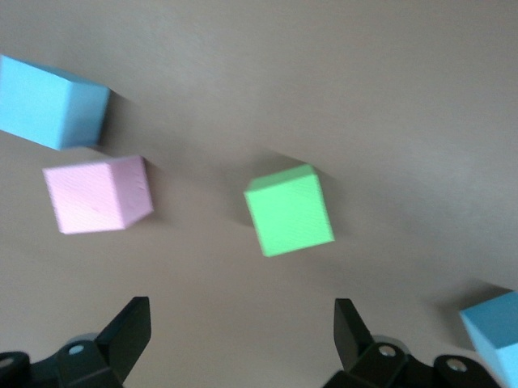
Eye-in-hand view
1. Would a left-to-right scan of this photo reach the pink block located at column 98, row 195 before the green block located at column 289, row 208?
A. no
B. yes
B
2. Always grabbing the leftmost remaining item in view, which of the green block located at column 289, row 208 or the light blue block located at column 51, row 102 gets picked second?
A. the green block
B. the light blue block
A
3. Relative to the pink block located at column 98, row 195, is the camera's pointing error a rightward one?
A. no
B. yes
B
4. In the camera's view, which direction should the gripper travel to get farther from the light blue block located at column 51, row 102, left or right?
A. left
B. right
B
